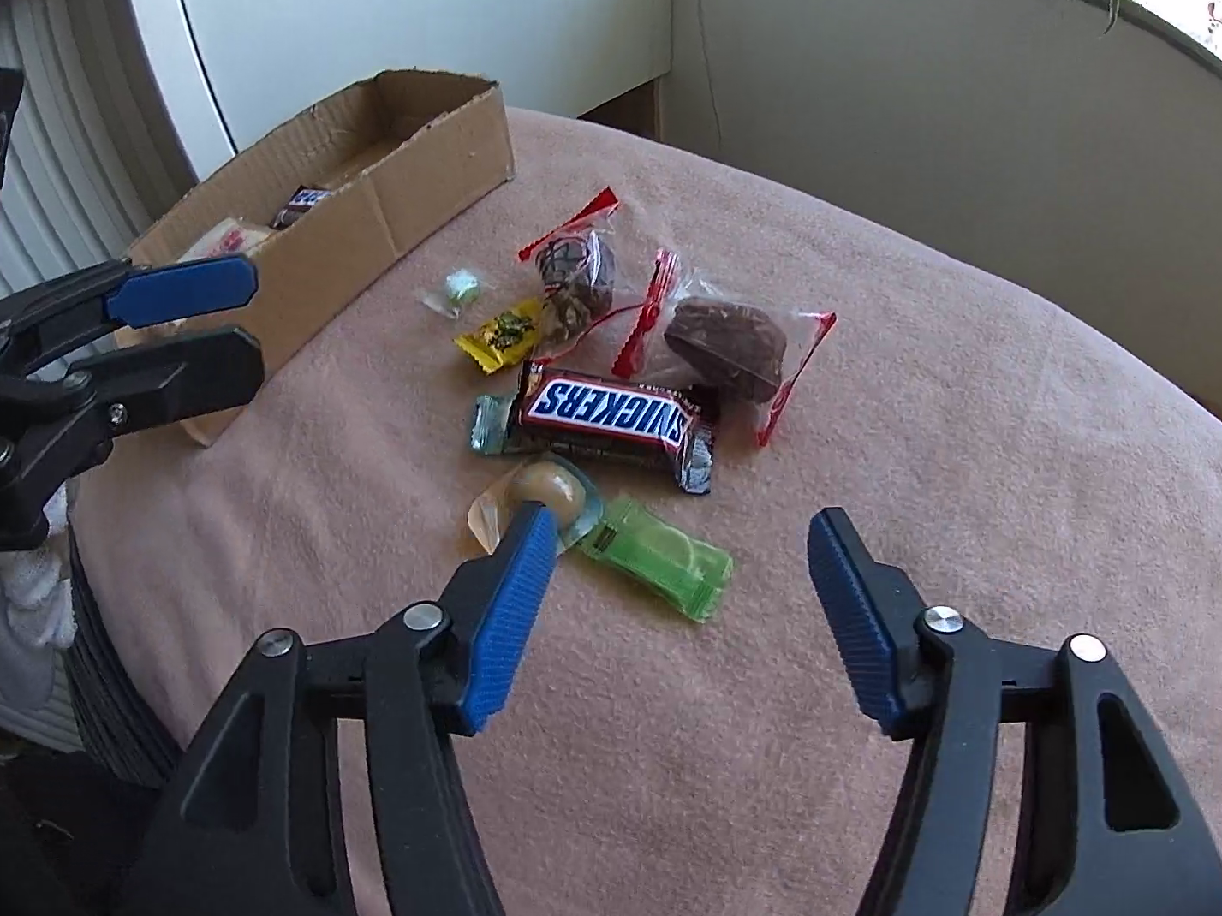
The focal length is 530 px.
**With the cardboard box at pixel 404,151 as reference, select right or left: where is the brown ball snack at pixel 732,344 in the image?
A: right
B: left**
A: right

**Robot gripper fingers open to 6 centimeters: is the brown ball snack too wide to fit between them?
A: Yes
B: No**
B: No

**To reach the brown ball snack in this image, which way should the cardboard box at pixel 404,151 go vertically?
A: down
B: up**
A: down

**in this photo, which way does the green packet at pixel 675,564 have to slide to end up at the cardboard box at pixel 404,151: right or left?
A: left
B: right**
A: left

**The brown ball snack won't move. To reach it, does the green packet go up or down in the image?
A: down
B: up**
B: up

